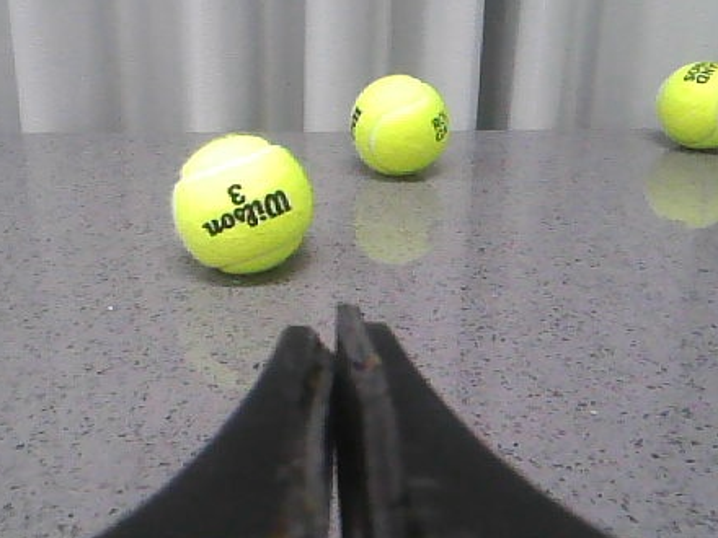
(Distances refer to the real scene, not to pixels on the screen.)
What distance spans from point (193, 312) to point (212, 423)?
0.085 meters

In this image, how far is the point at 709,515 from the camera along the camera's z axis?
9.84 inches

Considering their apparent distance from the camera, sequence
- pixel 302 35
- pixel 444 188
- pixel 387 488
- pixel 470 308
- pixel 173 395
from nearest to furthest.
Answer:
pixel 387 488 < pixel 173 395 < pixel 470 308 < pixel 444 188 < pixel 302 35

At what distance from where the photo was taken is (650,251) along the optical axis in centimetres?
43.2

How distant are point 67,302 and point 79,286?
1.8 centimetres

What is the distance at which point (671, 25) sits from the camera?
665 mm

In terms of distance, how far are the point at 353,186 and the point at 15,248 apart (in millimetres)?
212

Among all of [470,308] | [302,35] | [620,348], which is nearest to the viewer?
[620,348]

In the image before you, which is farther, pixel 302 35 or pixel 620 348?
pixel 302 35

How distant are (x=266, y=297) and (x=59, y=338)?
92 millimetres

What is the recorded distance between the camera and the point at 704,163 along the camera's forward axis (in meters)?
0.581

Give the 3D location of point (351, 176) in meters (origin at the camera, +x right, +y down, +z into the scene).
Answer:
(-0.005, -0.064, 0.550)

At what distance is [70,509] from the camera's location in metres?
0.245

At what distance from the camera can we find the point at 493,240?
0.444 meters

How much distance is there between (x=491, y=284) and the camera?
391 millimetres

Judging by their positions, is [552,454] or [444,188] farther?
[444,188]

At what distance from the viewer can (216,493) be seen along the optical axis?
0.074 metres

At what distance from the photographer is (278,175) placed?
1.220 feet

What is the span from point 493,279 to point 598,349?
74 millimetres

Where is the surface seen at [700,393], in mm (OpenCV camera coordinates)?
(126, 46, 309)

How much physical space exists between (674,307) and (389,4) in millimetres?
382

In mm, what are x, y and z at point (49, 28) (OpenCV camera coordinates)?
(-243, -189, 610)

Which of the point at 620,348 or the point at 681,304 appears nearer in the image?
the point at 620,348
